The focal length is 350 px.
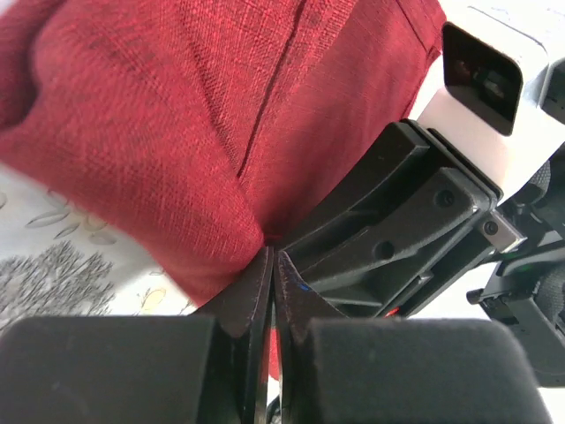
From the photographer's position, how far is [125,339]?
0.105ft

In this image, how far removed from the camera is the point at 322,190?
204 millimetres

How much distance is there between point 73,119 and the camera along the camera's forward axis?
2.56 inches

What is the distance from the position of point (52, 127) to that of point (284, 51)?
0.07 meters

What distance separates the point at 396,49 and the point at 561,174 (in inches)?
4.22

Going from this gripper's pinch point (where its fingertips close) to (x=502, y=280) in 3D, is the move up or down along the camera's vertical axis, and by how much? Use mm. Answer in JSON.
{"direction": "down", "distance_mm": 24}

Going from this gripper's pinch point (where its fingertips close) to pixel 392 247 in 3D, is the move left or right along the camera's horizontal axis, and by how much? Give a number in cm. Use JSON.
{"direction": "right", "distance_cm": 5.2}

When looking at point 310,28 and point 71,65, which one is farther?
point 310,28

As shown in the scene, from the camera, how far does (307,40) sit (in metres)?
0.11

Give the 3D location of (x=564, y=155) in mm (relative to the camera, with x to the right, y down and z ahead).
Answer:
(147, -30, 174)

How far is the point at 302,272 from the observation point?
157mm

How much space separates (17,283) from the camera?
0.10m

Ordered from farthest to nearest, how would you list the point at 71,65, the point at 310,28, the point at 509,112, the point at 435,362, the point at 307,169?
the point at 307,169, the point at 509,112, the point at 310,28, the point at 71,65, the point at 435,362

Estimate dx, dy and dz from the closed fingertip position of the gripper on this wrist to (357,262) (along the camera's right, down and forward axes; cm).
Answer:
(3.8, 0.3, 0.3)

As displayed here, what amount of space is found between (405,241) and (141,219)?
0.11 meters

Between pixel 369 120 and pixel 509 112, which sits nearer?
pixel 509 112

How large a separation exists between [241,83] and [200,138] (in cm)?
2.3

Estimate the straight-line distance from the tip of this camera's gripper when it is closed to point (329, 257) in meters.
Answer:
0.03

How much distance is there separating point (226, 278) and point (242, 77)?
0.216 feet

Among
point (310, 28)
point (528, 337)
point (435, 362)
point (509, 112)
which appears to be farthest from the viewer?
point (528, 337)

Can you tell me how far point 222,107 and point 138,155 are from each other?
31 mm

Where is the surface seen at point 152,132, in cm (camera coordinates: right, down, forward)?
(-2.8, -1.9, 7.8)

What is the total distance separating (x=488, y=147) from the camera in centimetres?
15.2

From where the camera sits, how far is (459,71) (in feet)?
0.51

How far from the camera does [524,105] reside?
132 mm

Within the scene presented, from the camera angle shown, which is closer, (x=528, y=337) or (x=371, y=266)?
(x=371, y=266)

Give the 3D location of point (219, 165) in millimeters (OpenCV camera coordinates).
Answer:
(-16, -14, 99)
